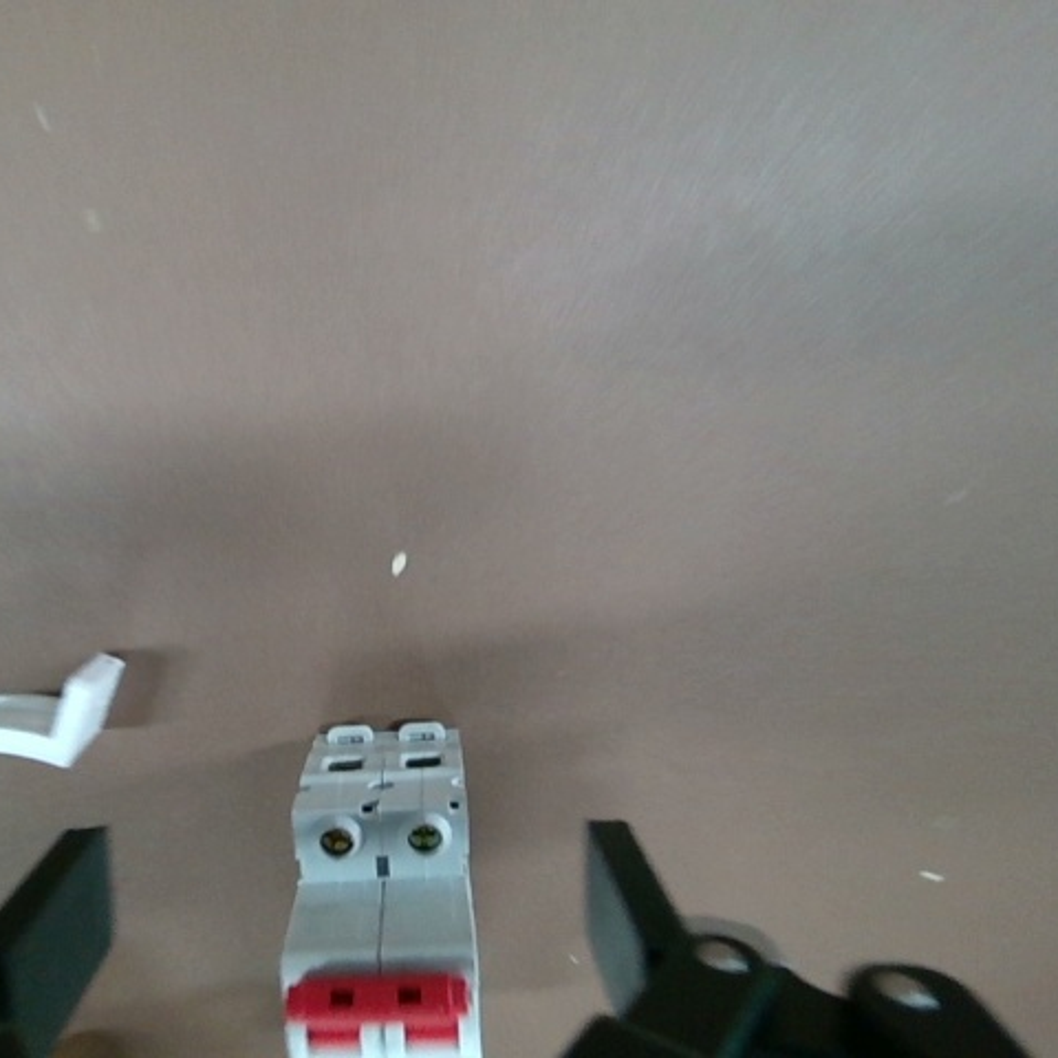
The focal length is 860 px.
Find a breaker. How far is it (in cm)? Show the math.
Position in the image: (380, 913)
Edge pixels: (298, 889), (472, 889)
Size in pixels = 472 − 298 = 174 px
Actual size ≈ 3.4 cm
Distance = focal length × actual size / size in pixels = 860 × 3.4 / 174 = 16.8 cm
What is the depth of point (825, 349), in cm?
19.0
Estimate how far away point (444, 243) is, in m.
0.187
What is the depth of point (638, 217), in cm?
18.5
